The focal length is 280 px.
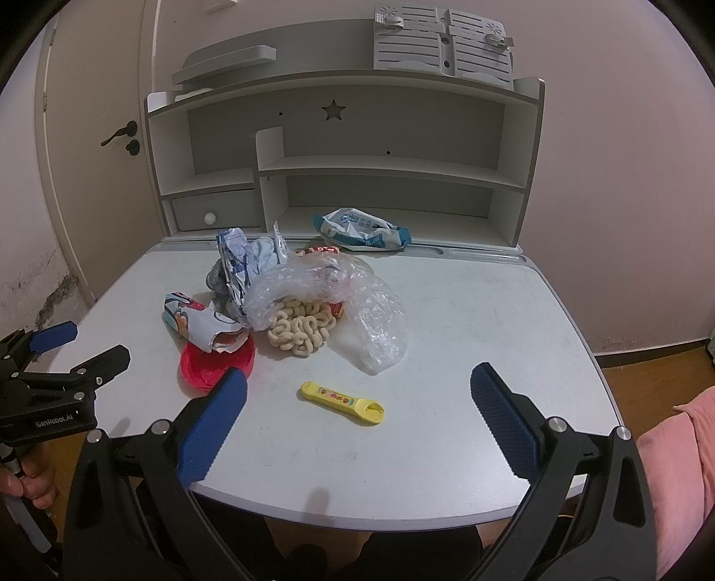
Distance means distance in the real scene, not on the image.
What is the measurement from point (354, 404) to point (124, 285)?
46.5 cm

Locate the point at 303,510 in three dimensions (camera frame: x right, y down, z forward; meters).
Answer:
(-0.041, 0.160, 0.152)

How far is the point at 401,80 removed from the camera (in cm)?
34.8

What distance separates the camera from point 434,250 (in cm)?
45.3

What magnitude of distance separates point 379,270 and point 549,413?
0.971ft

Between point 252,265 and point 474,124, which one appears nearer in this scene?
point 252,265

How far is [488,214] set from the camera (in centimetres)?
58.3

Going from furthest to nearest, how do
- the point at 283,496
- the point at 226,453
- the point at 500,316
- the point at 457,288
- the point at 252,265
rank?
the point at 457,288
the point at 500,316
the point at 252,265
the point at 226,453
the point at 283,496

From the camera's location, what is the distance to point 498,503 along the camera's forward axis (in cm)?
14.7

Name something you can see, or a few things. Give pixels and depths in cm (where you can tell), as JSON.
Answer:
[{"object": "clear plastic bag", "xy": [340, 291]}, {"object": "rolled coloured drawing", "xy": [197, 324], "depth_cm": 24.3}, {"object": "red plastic plate", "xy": [210, 364], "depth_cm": 25.2}, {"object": "white desk", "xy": [492, 313], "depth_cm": 32.5}, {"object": "blue-white packet", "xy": [362, 230], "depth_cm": 42.0}]

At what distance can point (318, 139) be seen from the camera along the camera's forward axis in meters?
0.518

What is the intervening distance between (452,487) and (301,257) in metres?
0.250

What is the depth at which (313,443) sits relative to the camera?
199 mm

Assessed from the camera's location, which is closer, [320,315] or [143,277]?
[320,315]

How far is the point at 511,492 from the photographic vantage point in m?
0.152

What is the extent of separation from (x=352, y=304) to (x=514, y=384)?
0.619 feet

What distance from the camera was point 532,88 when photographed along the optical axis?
0.986 feet

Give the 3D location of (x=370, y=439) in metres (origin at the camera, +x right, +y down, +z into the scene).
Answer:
(0.009, 0.120, 0.203)
